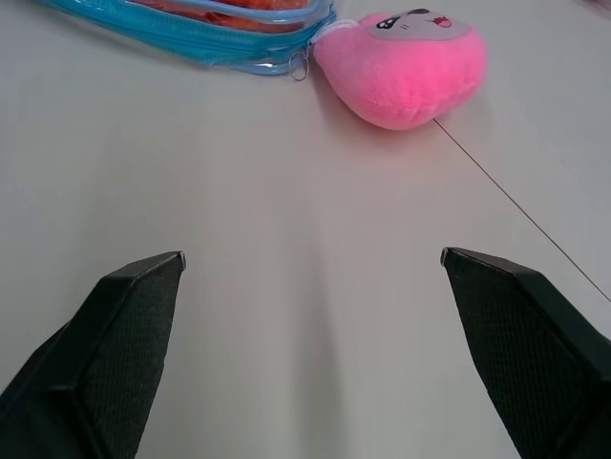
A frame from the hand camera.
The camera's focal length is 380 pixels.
What's the distance between the point at (190, 59) and the point at (94, 34), in centimeters? 6.0 centimeters
Please verify whether the lens is less than 10 centimeters from the point at (420, 139). no
is the point at (94, 34) further away than 30 centimeters from cam no
What is the distance between the camera and the point at (190, 59), in centimeters? 23.4 centimeters
Which is the more distant of the point at (526, 329) and the point at (294, 351)? the point at (294, 351)
